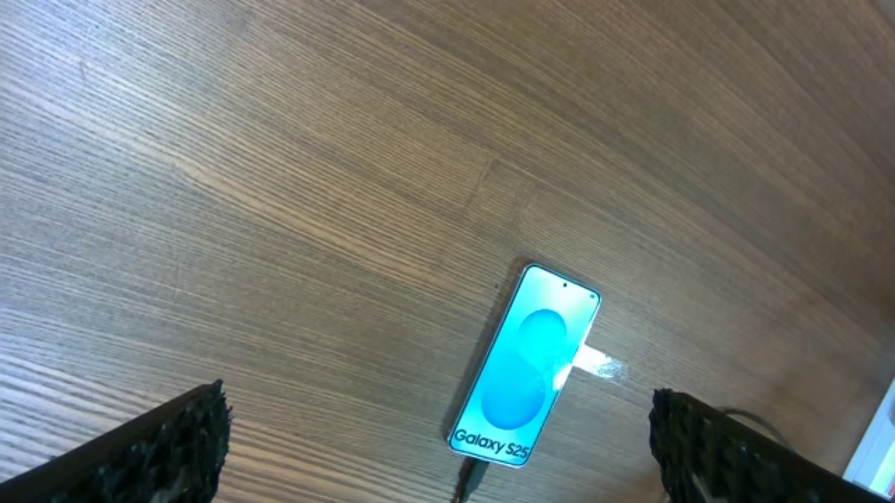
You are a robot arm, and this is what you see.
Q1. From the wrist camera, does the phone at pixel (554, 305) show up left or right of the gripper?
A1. right

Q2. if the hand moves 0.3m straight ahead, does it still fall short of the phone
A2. No

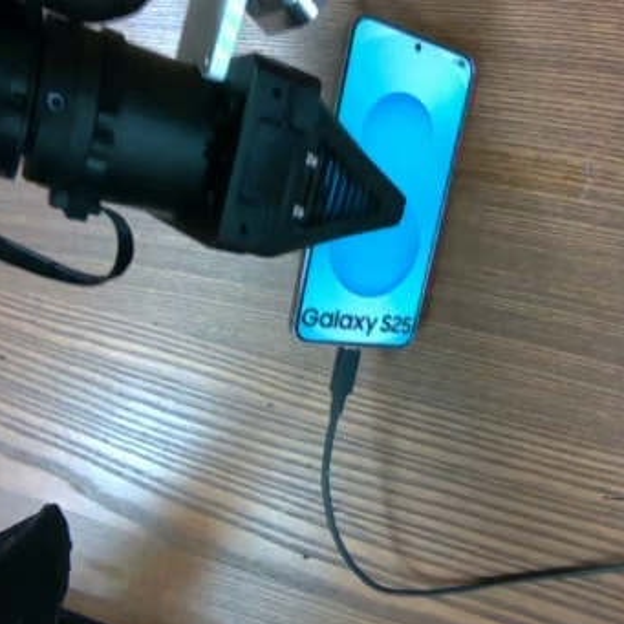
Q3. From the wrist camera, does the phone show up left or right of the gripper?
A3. right

